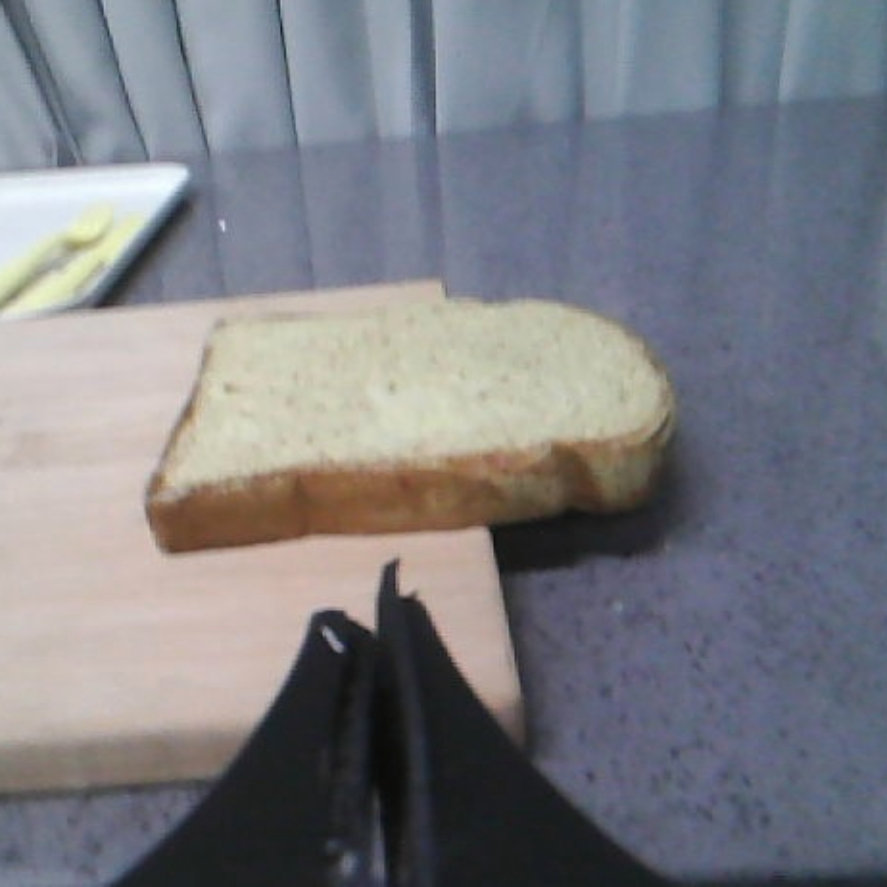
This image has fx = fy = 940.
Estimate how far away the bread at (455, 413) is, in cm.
26.2
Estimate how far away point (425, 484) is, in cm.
23.9
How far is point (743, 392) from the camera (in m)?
0.329
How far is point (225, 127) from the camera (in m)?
0.742
